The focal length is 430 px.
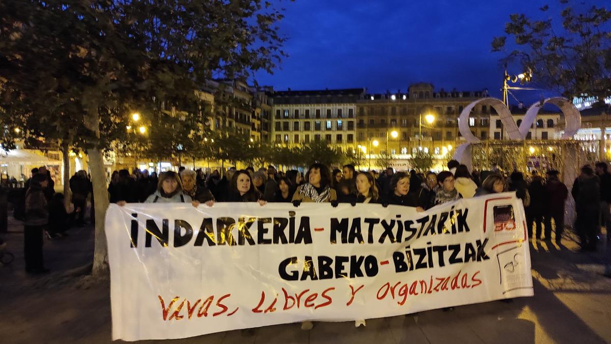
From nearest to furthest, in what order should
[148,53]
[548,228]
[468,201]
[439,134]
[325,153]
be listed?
[468,201], [148,53], [548,228], [325,153], [439,134]

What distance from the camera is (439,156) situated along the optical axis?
6950cm

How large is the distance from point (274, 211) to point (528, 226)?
302 inches

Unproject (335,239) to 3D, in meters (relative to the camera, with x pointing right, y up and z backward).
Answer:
(0.33, -0.73, -4.62)

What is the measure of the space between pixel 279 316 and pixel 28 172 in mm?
39045

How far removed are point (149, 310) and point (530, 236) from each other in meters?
9.07

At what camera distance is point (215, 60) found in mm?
6422

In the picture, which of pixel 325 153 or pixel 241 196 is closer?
pixel 241 196

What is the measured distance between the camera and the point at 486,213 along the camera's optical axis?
521 centimetres

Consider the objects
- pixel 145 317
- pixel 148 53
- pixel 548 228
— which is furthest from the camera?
pixel 548 228

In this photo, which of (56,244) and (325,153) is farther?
(325,153)

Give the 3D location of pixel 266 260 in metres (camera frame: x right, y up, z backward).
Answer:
(-0.41, -0.91, -4.42)

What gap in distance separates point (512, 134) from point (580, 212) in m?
7.18

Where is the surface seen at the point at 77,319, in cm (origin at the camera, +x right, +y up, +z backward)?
(-262, -170, -490)

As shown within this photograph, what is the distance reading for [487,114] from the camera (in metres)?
77.7

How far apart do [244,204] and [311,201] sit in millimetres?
1461

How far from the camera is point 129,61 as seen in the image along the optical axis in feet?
19.9

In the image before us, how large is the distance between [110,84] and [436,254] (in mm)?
4738

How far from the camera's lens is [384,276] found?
4.62 m

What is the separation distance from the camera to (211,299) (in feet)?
13.8

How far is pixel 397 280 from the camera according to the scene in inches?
184

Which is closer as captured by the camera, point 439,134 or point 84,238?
point 84,238

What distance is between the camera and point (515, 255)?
17.2 feet
